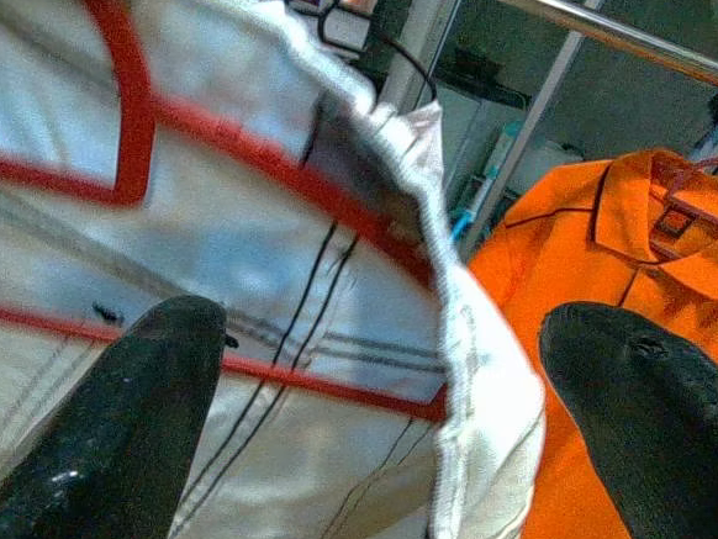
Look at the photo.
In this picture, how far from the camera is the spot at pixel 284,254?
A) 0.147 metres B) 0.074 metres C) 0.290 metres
A

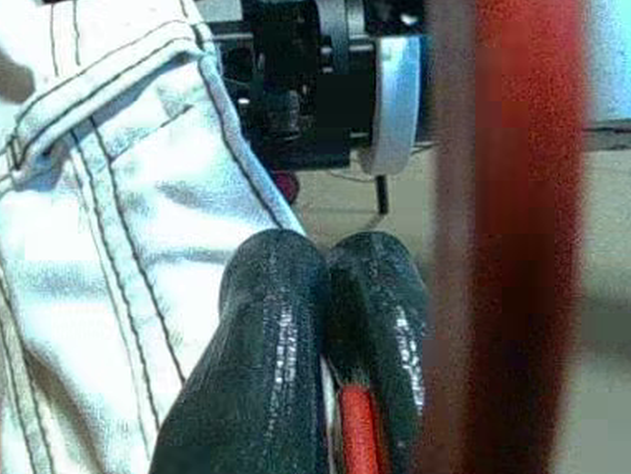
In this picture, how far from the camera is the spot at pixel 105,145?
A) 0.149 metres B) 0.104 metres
A

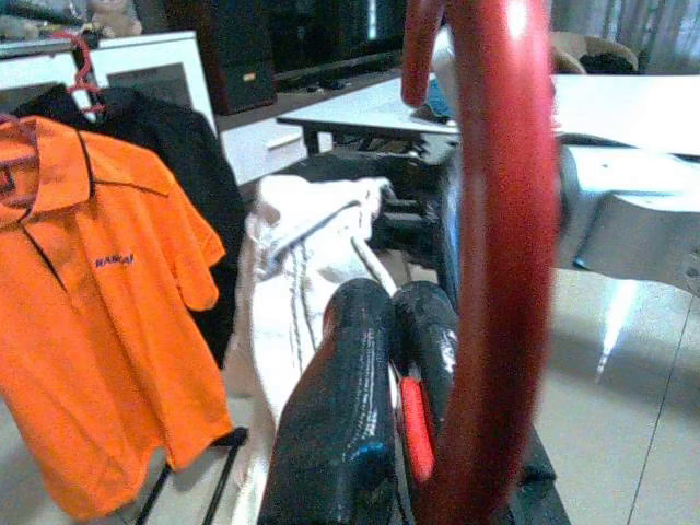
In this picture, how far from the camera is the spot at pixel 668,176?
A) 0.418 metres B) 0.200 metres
B

